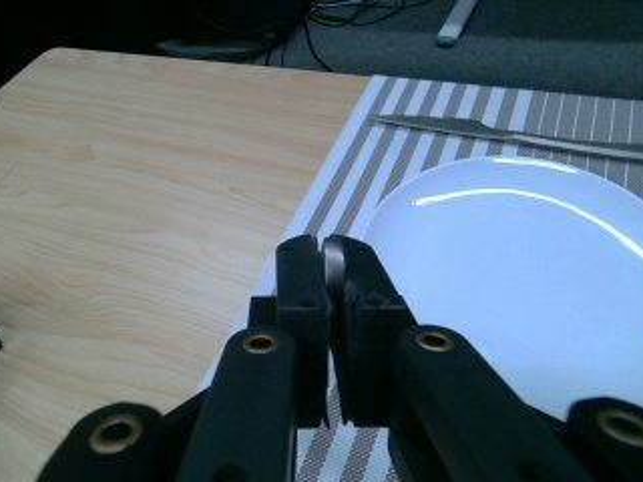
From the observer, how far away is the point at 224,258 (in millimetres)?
343

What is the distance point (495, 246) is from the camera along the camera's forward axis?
0.317m

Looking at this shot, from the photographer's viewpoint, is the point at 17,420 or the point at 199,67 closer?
the point at 17,420

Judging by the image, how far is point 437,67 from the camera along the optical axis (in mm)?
1475

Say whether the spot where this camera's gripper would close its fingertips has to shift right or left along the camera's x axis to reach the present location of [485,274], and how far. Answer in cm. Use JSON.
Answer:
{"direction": "right", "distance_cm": 11.1}

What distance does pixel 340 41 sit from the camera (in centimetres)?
165.0

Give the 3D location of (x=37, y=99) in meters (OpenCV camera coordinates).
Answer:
(-0.364, -0.182, 0.527)

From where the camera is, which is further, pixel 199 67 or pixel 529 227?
pixel 199 67

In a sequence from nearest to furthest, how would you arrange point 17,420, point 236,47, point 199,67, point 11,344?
point 17,420 → point 11,344 → point 199,67 → point 236,47

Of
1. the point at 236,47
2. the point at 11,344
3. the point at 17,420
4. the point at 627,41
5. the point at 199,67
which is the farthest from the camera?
the point at 236,47

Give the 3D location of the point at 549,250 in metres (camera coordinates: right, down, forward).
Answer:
(0.155, 0.006, 0.310)

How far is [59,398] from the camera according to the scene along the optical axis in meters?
0.288

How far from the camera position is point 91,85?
528 millimetres

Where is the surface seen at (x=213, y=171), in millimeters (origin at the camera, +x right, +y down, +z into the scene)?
(-102, -65, 405)

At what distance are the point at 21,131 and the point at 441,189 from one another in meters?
0.480

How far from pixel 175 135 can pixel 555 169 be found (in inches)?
13.59

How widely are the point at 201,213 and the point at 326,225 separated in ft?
0.365

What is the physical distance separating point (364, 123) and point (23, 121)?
0.414 metres

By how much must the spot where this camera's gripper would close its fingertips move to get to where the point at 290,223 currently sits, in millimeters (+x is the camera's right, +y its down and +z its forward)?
(-25, -20, 243)

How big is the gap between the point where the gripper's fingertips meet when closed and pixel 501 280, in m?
0.226

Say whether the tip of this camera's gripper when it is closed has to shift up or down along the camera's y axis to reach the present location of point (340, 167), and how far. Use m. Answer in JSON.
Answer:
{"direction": "up", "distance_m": 0.071}

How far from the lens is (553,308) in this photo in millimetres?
288

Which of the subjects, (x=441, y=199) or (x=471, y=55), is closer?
(x=441, y=199)

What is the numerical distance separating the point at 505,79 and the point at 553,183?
1.227 meters

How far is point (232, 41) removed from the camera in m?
1.692

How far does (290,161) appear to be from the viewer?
399mm

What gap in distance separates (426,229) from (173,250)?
0.202 m
